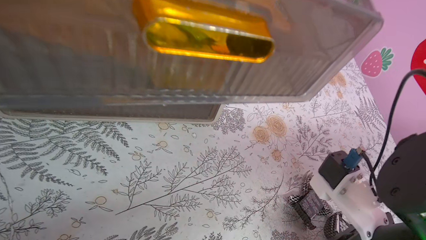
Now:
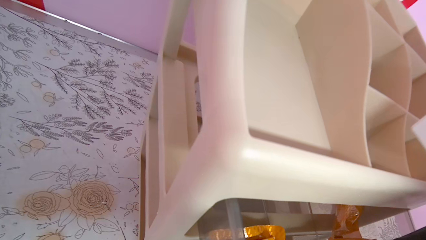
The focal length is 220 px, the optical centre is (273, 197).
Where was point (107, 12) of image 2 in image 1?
out of view
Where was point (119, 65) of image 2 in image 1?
out of view
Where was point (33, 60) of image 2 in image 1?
out of view
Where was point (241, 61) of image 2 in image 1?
out of view
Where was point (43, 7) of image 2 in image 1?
out of view
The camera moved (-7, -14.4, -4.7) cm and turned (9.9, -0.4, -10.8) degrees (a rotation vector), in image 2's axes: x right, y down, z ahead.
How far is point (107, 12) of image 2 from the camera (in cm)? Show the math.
Match in image 1: out of view, so can't triangulate
Depth: about 32.1 cm
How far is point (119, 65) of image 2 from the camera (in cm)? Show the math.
Match in image 1: out of view, so can't triangulate
Depth: about 32.6 cm
